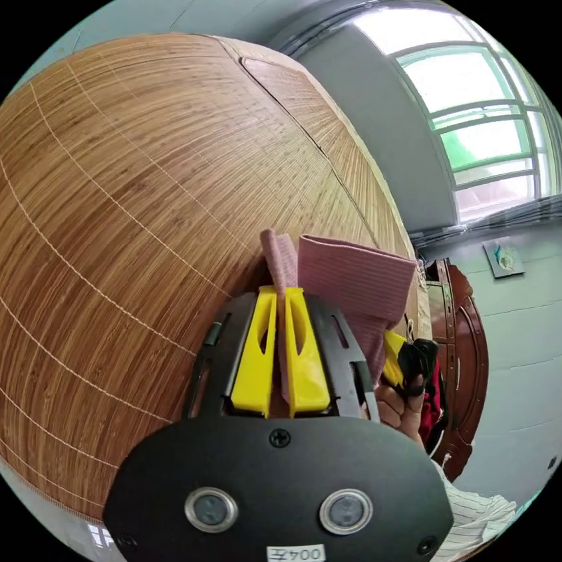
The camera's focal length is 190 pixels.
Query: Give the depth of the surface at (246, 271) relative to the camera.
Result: 0.273 m
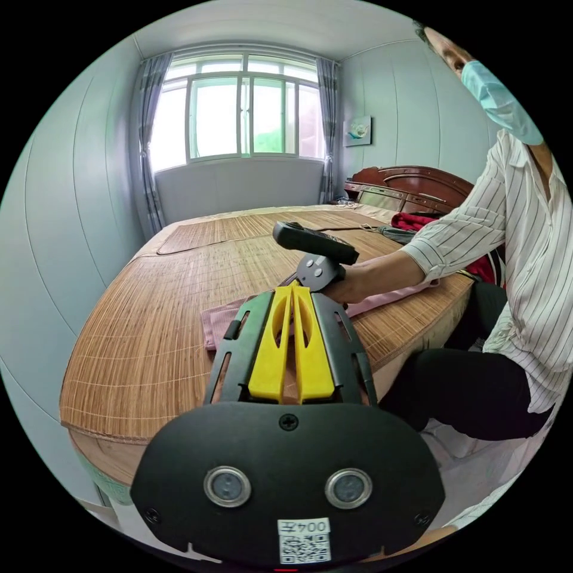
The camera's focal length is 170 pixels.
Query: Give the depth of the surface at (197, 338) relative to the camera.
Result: 0.409 m
